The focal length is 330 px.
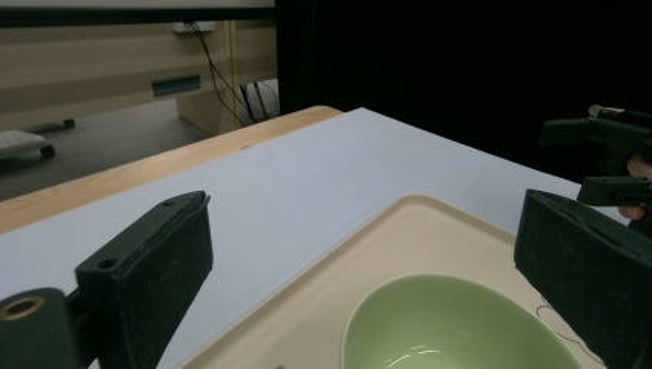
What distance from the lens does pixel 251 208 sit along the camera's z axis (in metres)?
0.355

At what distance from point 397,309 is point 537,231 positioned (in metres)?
0.137

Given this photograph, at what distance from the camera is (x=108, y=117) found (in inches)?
71.40

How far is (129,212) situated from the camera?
331 mm

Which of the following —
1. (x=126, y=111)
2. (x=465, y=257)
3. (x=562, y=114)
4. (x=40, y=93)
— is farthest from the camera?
(x=126, y=111)

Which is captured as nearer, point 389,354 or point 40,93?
point 389,354

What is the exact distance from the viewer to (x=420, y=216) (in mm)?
368

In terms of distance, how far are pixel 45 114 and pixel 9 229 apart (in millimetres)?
1016

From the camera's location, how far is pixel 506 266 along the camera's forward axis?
312 mm

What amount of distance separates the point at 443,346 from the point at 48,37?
1.323 meters

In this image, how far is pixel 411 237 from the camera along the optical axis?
335 mm

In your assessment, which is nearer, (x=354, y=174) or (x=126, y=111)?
(x=354, y=174)

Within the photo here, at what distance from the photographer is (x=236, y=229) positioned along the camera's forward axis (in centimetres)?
32.5

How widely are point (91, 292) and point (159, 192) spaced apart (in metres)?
0.338

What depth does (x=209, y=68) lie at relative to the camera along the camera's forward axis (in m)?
1.417

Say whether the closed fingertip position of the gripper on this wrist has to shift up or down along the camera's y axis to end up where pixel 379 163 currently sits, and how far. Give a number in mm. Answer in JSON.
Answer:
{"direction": "up", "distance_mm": 37}

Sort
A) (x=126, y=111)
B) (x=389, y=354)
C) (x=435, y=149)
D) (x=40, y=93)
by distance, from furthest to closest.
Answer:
(x=126, y=111) → (x=40, y=93) → (x=435, y=149) → (x=389, y=354)

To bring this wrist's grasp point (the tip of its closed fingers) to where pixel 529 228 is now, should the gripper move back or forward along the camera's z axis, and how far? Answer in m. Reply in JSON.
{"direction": "back", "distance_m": 0.023}

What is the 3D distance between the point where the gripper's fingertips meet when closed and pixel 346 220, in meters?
0.241

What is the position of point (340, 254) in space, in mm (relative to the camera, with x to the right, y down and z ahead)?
(13, 63, 301)

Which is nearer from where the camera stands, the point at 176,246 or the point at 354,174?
the point at 176,246

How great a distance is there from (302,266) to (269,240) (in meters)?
0.045

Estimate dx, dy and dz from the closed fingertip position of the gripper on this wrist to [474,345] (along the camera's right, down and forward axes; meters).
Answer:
(0.083, 0.093, 0.093)

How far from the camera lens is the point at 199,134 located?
5.717 feet

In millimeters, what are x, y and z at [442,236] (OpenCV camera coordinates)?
(119, 53, 342)

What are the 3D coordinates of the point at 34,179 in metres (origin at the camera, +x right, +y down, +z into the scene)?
(-1.137, -0.022, 1.290)

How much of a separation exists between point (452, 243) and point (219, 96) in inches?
56.40
